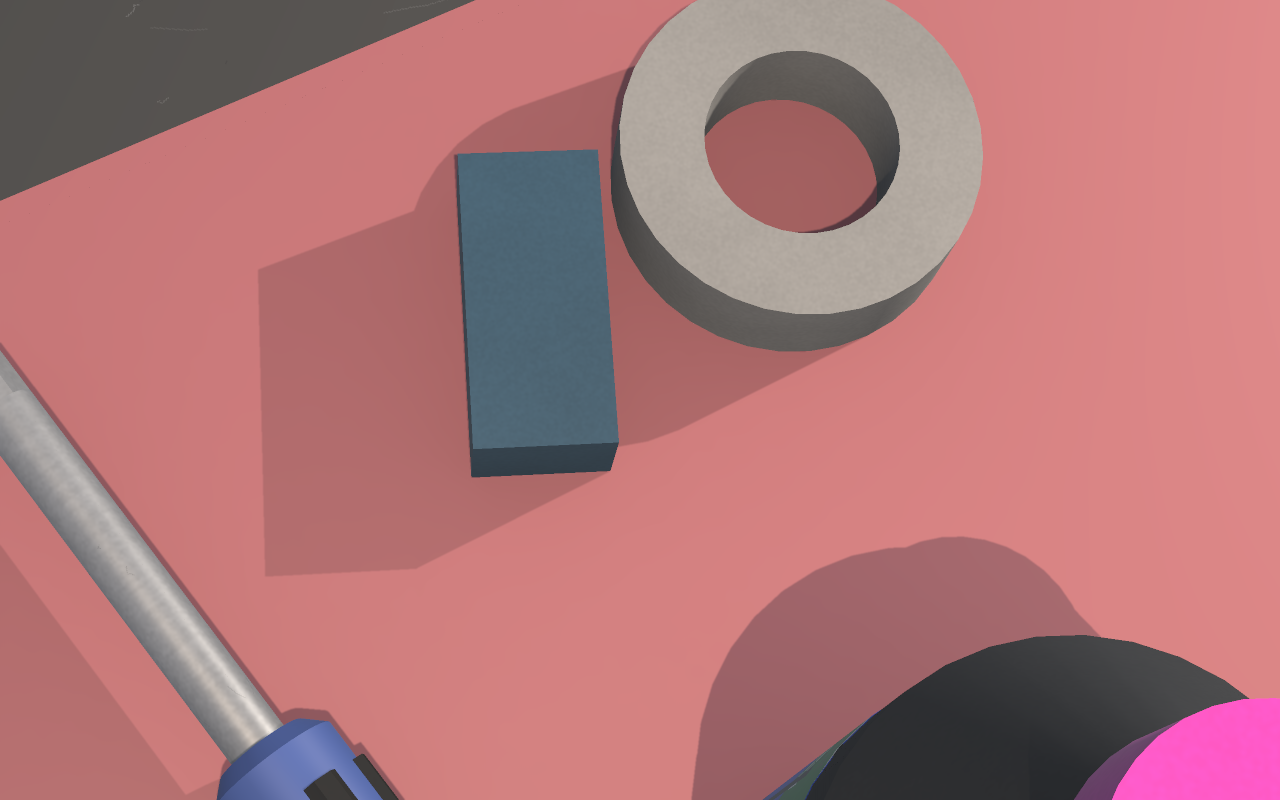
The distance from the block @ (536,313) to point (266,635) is 2.6 inches.
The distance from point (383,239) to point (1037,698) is 7.0 inches.
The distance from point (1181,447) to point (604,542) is 3.9 inches.
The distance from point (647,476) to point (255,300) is 2.8 inches.
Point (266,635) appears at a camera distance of 13.2 inches.
